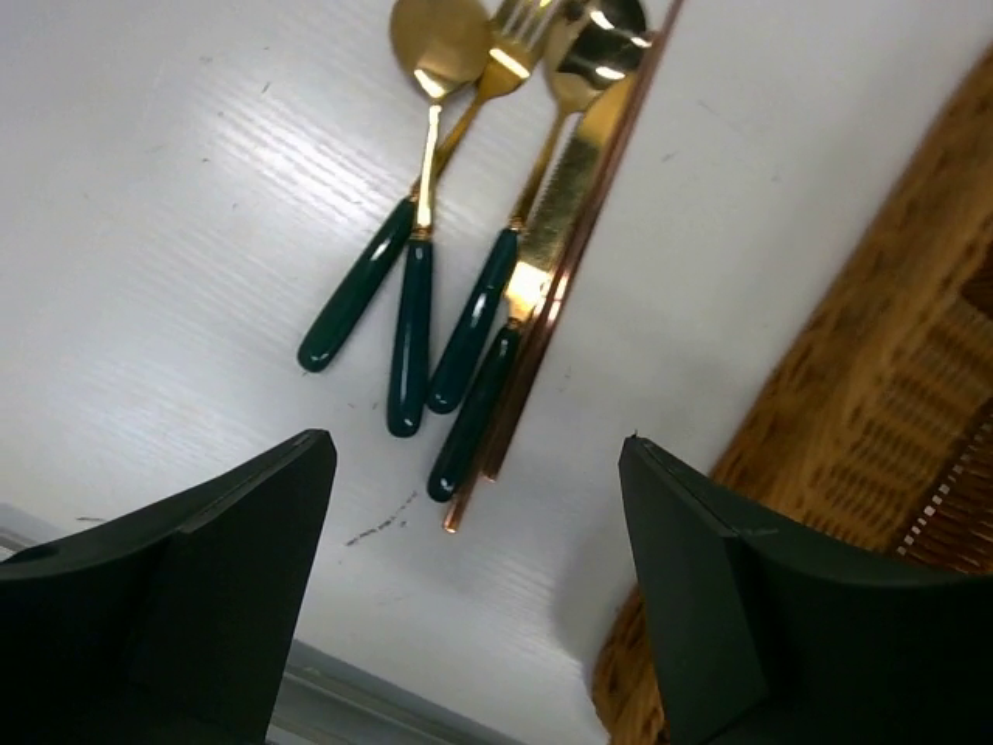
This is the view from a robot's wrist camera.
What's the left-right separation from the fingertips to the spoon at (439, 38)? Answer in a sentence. I'd say 0.017m to the left.
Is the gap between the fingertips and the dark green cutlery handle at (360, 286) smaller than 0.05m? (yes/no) No
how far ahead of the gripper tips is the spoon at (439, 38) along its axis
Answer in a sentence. That'd be 0.168m.
